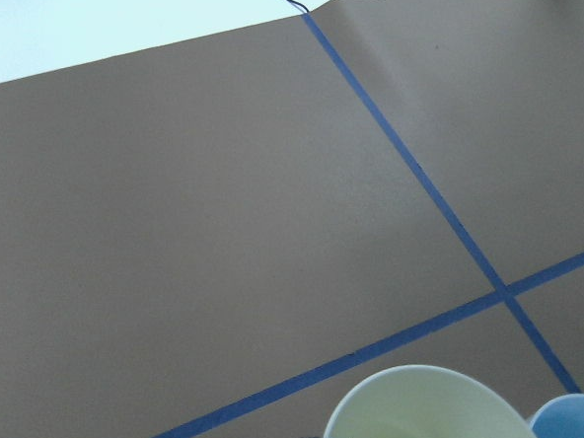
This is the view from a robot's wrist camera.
Looking at point [140, 132] and point [58, 326], the one further back is point [140, 132].
Looking at point [60, 44] and point [323, 419], the one further back is point [60, 44].
Looking at point [107, 50] and point [574, 253], the one further back is point [107, 50].
The range from the camera to point [493, 230] is forty centimetres.
Point [323, 419] lies at a distance from point [107, 50] of about sixty-one centimetres.
